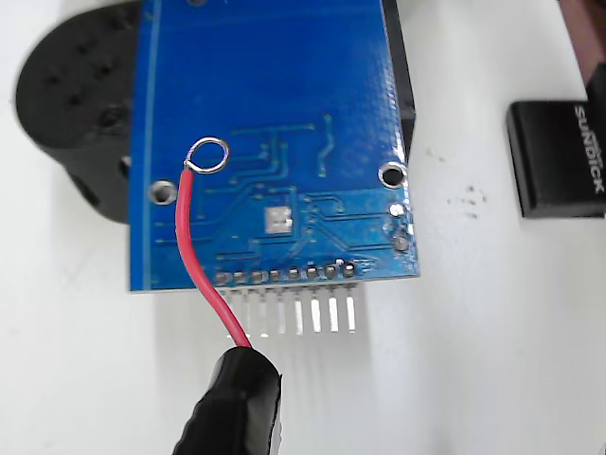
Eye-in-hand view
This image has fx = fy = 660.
Q: Which is closer: pixel x=446, y=136, pixel x=389, y=164?
A: pixel x=389, y=164
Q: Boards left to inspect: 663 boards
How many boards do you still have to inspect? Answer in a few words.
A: 663 boards
Q: Is the separation between the black SanDisk drive seen at x=559, y=156 and the camera under 20 cm?
A: no
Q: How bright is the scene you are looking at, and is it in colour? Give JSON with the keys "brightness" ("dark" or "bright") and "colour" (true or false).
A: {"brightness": "bright", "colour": true}
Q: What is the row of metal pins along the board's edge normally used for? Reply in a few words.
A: Making electrical connections
Q: How far is pixel x=564, y=275 from where the picture was taken?
A: 26.8 cm
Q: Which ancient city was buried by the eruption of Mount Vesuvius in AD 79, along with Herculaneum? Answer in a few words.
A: Pompeii
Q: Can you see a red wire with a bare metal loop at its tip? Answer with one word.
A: Yes
